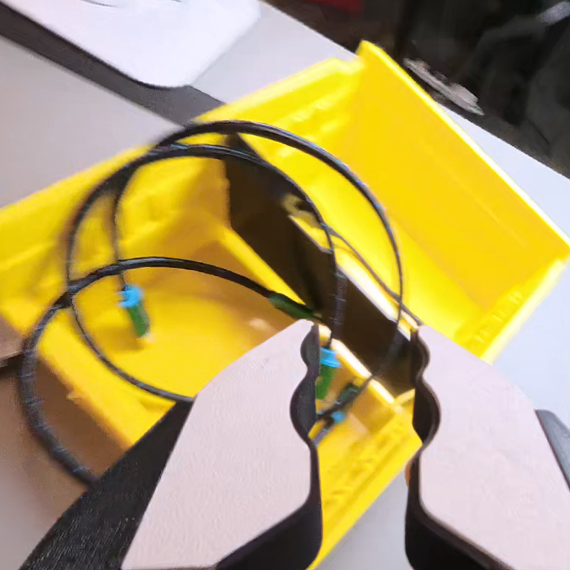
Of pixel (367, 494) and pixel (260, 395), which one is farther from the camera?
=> Farther: pixel (367, 494)
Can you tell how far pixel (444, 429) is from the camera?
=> 7.9 centimetres.
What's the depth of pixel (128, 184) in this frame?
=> Depth: 27.0 centimetres.
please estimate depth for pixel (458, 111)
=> I'd estimate 163.1 centimetres.
